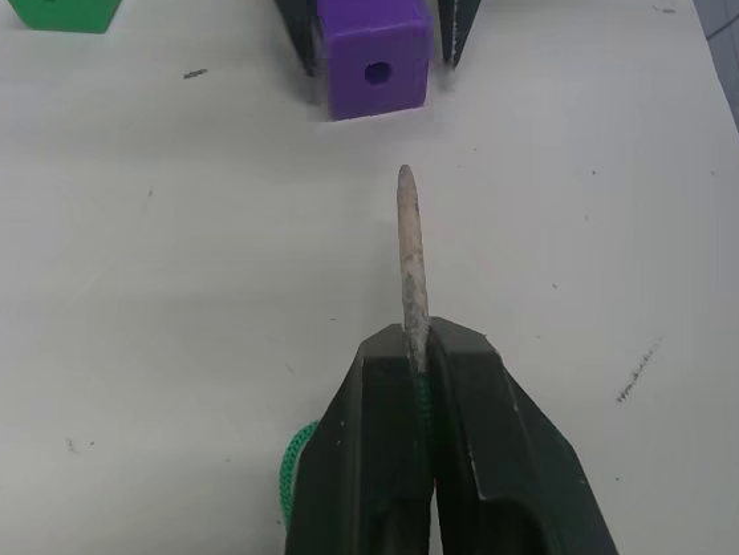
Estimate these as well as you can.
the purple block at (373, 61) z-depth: 137 mm
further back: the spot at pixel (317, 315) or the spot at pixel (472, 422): the spot at pixel (317, 315)
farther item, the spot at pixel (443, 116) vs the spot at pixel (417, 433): the spot at pixel (443, 116)
